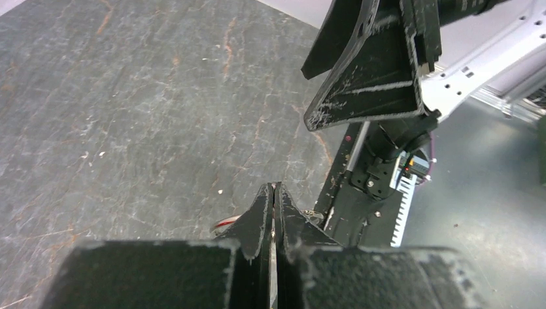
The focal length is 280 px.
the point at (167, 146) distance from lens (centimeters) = 48.4
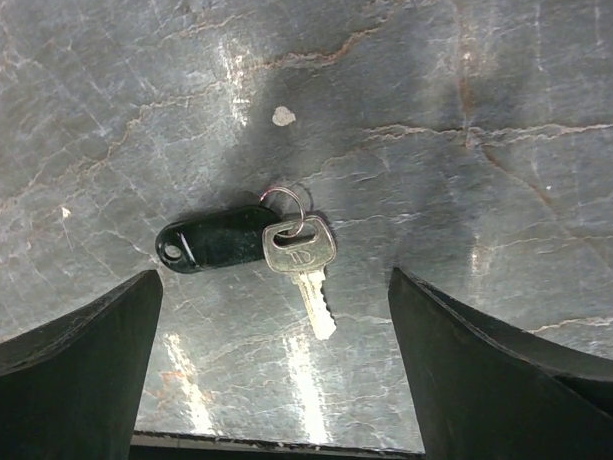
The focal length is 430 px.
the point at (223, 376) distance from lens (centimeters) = 19.0
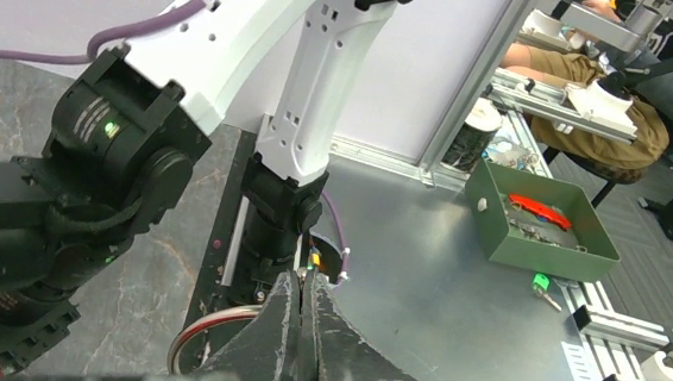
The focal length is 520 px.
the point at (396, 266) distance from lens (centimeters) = 70.7
